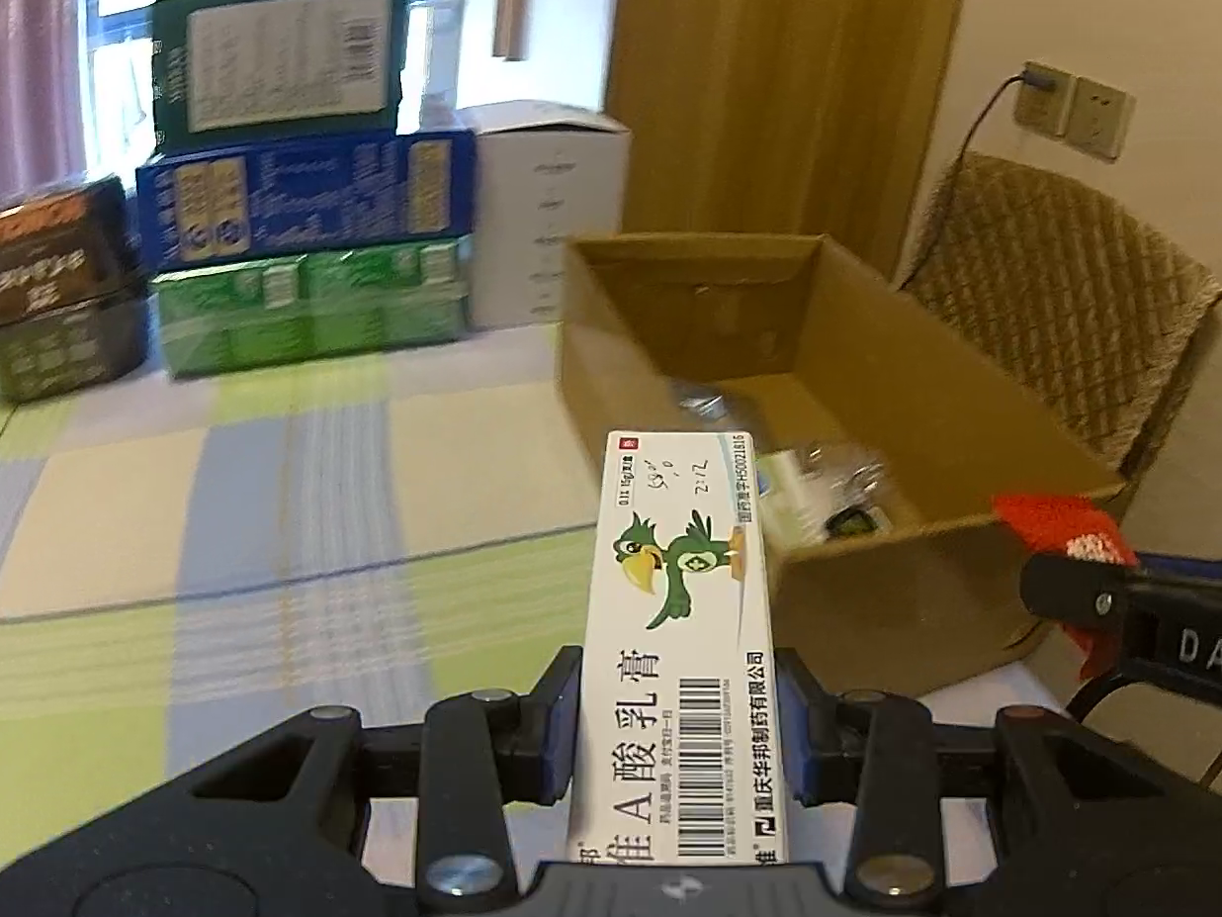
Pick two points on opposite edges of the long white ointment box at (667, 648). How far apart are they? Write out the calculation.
Physical span: about 3.7 cm
Edge pixels: (584, 647), (772, 650)
Apparent span = sqrt((772 - 584)^2 + (650 - 647)^2) = 188 px
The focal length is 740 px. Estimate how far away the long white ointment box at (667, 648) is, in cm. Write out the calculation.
Distance = focal length * physical span / apparent span = 740 * 3.7 / 188 = 14.6 cm
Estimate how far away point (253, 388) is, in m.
0.52
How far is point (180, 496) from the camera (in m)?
0.41
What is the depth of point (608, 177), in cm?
59.7
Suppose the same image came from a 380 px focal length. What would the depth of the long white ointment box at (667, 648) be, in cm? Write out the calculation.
Distance = focal length * physical span / apparent span = 380 * 3.7 / 188 = 7.5 cm
